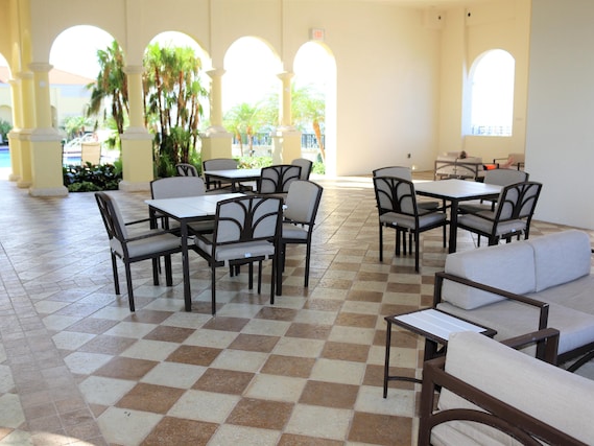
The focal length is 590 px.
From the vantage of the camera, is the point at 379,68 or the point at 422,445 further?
the point at 379,68

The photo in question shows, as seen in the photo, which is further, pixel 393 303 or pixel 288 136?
pixel 288 136

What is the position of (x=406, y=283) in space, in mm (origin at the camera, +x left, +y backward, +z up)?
(-923, -5005, -510)

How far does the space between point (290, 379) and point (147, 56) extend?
1126 cm

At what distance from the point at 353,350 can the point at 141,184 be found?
8.49 m

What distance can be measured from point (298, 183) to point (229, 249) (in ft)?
3.82

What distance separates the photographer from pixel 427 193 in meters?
5.48

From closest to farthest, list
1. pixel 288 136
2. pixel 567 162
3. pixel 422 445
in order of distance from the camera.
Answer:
pixel 422 445 < pixel 567 162 < pixel 288 136

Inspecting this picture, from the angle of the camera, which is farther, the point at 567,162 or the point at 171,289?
the point at 567,162

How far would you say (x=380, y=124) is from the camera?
14557mm

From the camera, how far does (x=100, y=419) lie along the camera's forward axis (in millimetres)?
2813

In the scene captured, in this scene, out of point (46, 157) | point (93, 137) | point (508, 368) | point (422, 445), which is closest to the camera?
point (508, 368)

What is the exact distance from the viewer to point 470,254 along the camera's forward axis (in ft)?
10.1

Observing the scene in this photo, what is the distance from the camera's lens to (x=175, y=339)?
12.4ft

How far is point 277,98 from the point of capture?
730 inches

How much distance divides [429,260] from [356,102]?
8.91 metres

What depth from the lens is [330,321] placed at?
13.5 feet

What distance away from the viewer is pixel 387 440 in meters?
2.62

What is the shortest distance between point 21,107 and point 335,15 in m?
7.02

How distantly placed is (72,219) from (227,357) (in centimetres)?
541

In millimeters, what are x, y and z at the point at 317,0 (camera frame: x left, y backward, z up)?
(-459, -13069, 4885)

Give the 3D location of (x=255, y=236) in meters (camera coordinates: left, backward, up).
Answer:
(0.30, -4.30, -0.10)

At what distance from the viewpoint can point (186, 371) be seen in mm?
3324
